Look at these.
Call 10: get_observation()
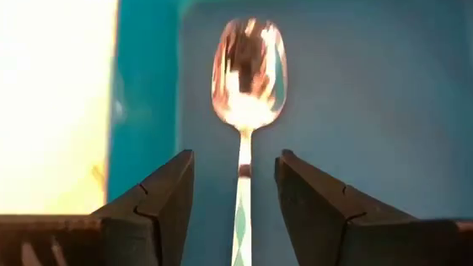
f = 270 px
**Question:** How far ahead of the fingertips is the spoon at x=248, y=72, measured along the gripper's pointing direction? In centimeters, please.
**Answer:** 5 centimeters

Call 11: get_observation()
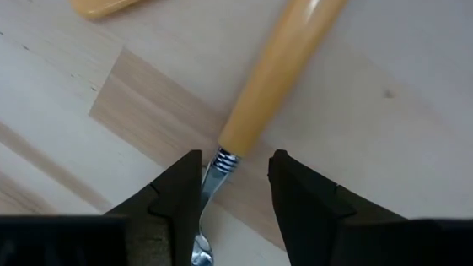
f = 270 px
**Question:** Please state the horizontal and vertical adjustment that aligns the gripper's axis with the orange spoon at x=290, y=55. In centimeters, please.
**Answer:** right 2 centimeters, up 4 centimeters

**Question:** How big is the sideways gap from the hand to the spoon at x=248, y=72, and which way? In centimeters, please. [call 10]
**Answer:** right 1 centimeter

